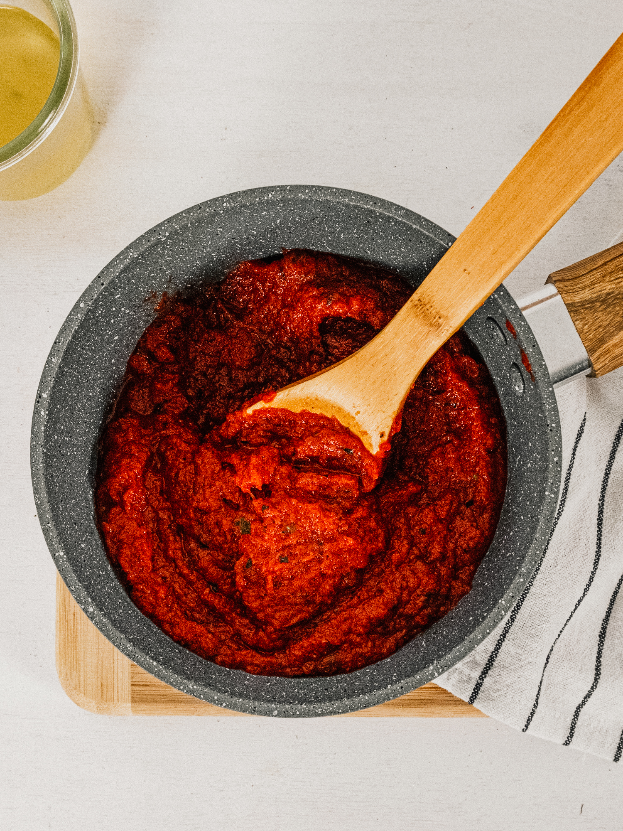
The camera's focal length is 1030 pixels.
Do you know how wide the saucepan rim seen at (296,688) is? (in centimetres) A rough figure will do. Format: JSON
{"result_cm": 17}
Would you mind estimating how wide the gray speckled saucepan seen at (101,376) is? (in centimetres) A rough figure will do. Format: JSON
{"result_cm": 18}
